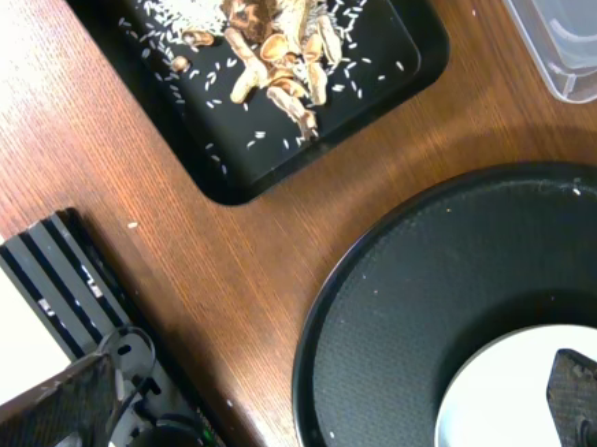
From the look of it, the surface at x=412, y=167 is 12.9 in from the camera.
Of the surface at x=71, y=175 and the surface at x=262, y=7, the shallower in depth is the surface at x=262, y=7.
The surface at x=171, y=111 appears at a camera distance of 12.9 in.
In this image, the depth of the surface at x=348, y=435 is roughly 14.7 in.
The estimated distance from the surface at x=475, y=108 to the surface at x=171, y=111 is 8.7 in.
